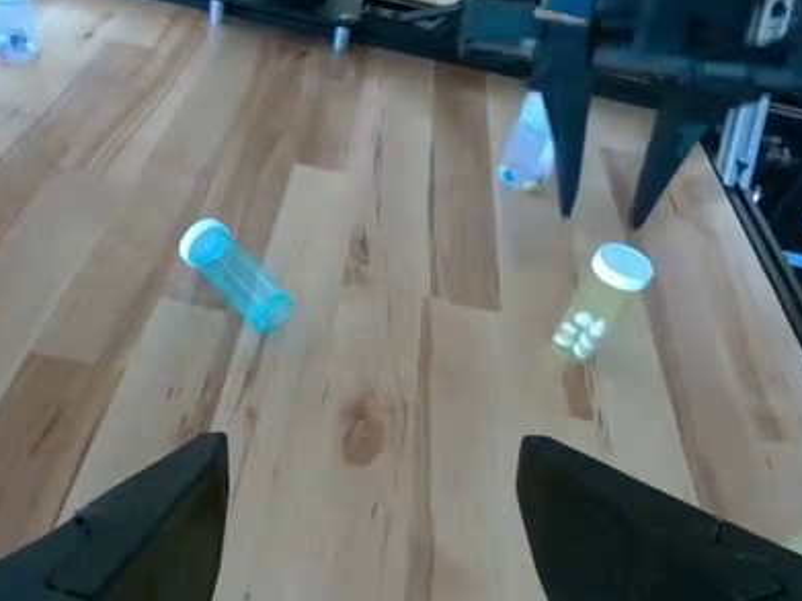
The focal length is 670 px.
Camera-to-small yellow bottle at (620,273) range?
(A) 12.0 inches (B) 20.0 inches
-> A
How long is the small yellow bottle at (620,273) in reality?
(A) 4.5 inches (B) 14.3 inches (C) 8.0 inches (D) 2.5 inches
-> D
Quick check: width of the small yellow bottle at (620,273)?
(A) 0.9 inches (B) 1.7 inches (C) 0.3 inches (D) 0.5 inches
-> A
